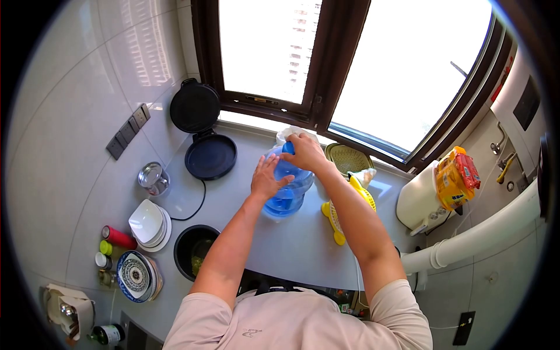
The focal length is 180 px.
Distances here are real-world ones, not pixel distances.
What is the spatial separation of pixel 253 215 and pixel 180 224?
51.1 centimetres

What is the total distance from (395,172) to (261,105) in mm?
915

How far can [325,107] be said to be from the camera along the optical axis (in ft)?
2.42

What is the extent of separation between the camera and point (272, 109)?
0.95 metres

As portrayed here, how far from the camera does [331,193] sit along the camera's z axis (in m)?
0.40

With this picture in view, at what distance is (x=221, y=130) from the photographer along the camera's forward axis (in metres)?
1.10

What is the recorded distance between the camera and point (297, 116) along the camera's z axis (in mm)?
948

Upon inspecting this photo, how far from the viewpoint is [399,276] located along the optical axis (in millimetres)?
247

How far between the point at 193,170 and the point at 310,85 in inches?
28.47

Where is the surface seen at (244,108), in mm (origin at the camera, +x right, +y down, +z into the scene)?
(-194, -386, 953)

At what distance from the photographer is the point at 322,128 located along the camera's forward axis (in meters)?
0.83

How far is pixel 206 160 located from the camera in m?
0.87

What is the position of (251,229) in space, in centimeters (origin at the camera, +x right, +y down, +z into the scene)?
(-6.7, 12.7, 41.7)

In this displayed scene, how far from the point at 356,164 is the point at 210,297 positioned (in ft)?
2.97

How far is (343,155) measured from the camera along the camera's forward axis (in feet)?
3.04

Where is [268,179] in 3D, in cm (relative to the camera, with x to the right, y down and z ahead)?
(-2.9, 0.7, 51.1)
